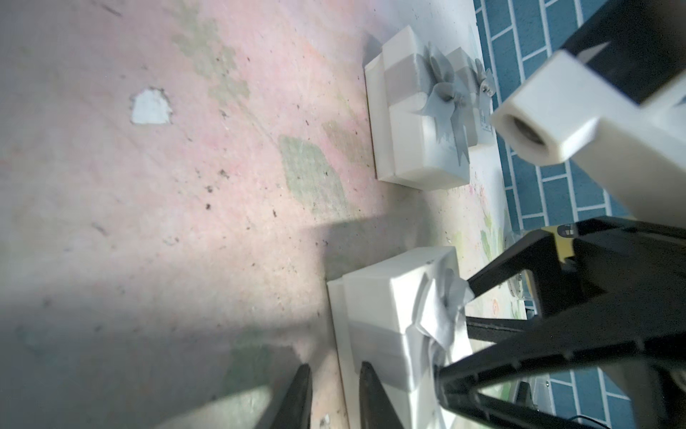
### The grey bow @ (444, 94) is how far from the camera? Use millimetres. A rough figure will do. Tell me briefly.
Close to 138 mm.

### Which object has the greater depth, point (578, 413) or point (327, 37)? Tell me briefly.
Point (578, 413) is deeper.

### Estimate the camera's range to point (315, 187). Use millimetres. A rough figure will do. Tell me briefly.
Estimated at 110 mm.

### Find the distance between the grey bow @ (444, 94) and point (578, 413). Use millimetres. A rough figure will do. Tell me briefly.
I'd say 705 mm.

